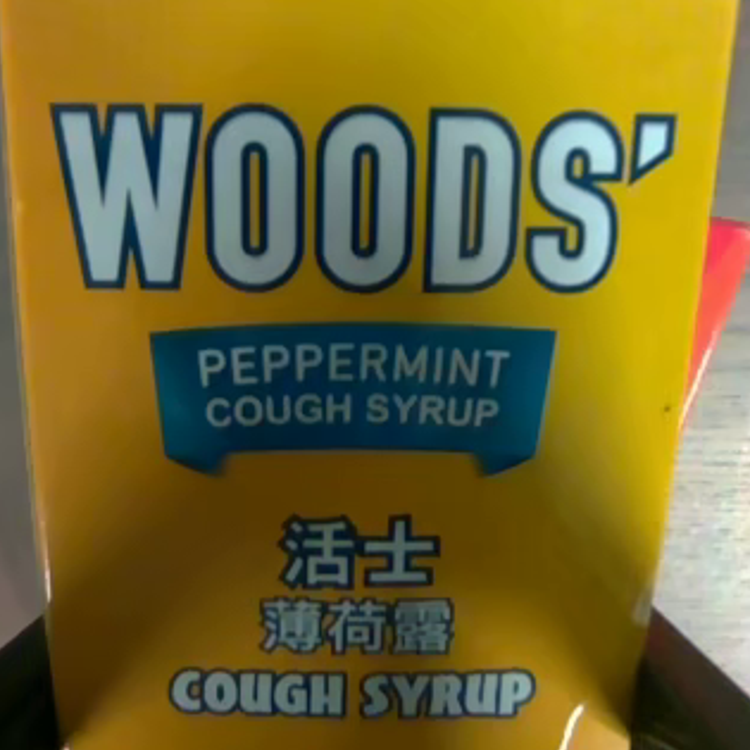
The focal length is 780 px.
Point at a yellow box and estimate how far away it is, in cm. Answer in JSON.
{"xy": [360, 163], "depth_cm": 6.0}
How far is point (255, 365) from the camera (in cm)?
6.4
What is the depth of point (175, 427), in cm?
6.5
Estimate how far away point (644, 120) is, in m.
0.060
